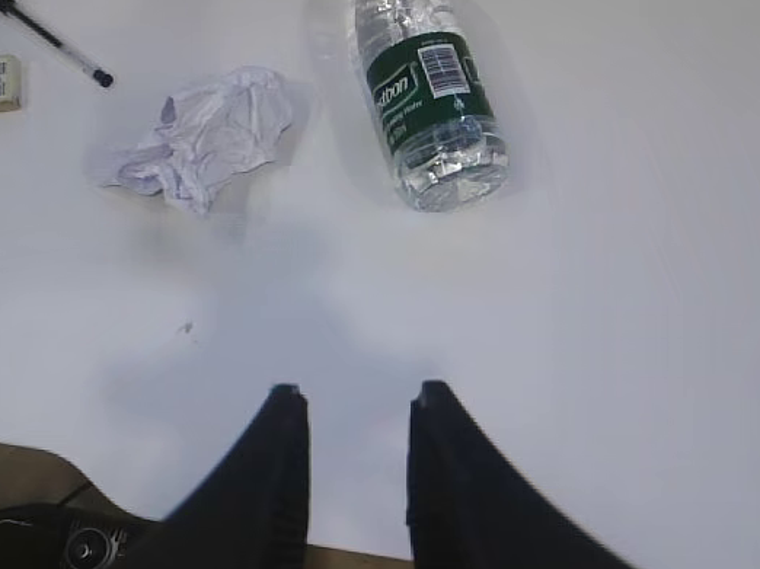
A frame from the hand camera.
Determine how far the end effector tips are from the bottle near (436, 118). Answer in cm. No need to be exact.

Approx. 27 cm

